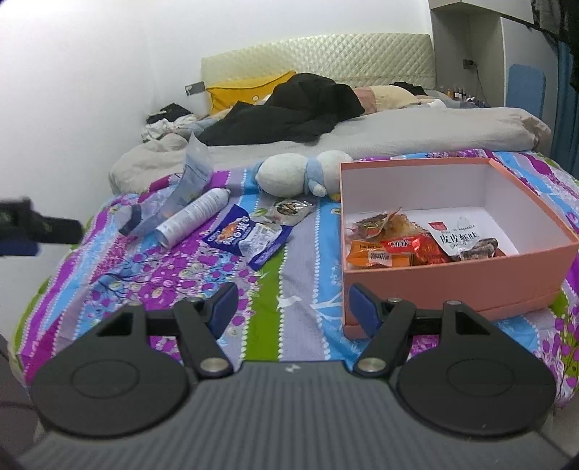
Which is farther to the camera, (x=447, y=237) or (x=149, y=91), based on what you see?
(x=149, y=91)

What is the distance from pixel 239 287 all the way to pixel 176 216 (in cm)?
25.6

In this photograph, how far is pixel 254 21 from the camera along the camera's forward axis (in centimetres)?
160.1

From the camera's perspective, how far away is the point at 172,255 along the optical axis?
52.3 centimetres

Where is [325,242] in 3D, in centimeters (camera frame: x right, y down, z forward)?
(5.7, 3.4, 48.0)

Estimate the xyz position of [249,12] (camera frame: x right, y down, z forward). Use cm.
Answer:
(-33.7, -161.1, 155.4)

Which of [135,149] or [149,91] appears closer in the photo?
[135,149]

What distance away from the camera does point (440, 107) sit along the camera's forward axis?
937 millimetres

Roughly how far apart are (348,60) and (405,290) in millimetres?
1914

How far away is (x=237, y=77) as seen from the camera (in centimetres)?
176.1

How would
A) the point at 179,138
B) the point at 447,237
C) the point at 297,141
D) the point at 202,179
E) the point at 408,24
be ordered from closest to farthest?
the point at 447,237 < the point at 202,179 < the point at 297,141 < the point at 179,138 < the point at 408,24

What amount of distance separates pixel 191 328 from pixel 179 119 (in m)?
2.066

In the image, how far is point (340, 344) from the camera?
298 mm

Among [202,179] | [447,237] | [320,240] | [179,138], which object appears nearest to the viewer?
[447,237]

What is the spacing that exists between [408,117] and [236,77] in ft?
4.621

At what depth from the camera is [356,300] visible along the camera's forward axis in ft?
0.395

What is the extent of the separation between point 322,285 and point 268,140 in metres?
0.625

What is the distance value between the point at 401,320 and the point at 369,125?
36.72 inches

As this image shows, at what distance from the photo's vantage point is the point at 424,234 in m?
0.404

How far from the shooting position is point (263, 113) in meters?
0.886

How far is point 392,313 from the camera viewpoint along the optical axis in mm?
83

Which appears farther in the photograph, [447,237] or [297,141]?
[297,141]

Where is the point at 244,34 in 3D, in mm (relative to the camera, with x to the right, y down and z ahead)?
(-382, -1445, 1656)
